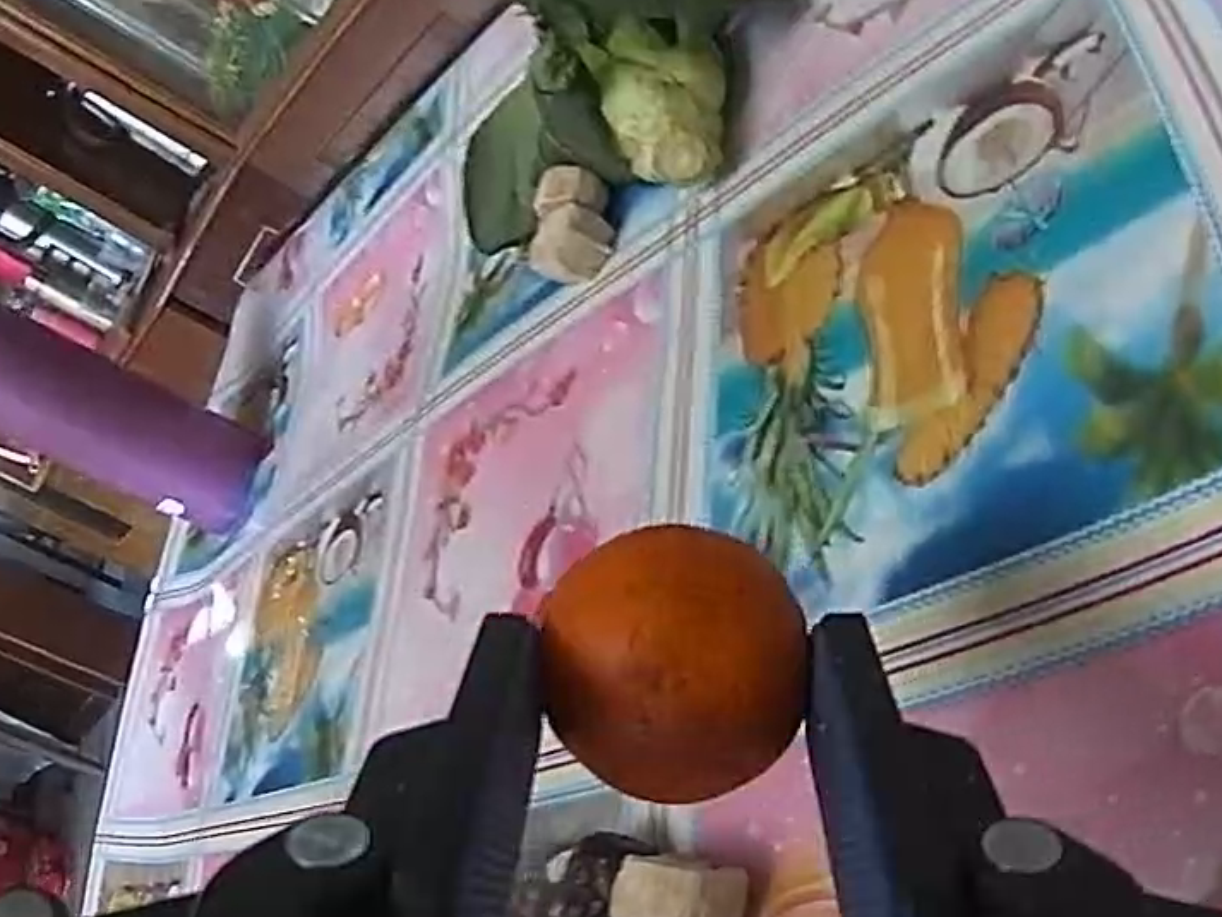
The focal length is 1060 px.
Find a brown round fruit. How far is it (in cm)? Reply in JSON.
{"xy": [672, 635], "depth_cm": 10.9}
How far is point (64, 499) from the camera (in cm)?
215.7
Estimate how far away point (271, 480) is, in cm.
50.3
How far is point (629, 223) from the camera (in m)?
0.331
